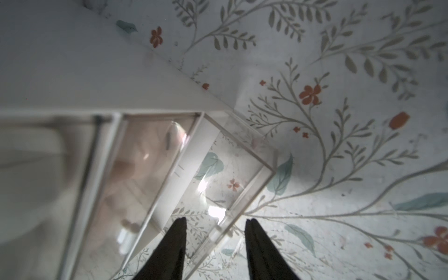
Query: What advance is still needed to bring the fingertips level with the pulled-out tray @ (x=233, y=174)?
Result: 1.8 in
Query: From the wrist camera, does the pulled-out tray @ (x=233, y=174) show up left or right of the gripper?
Result: right
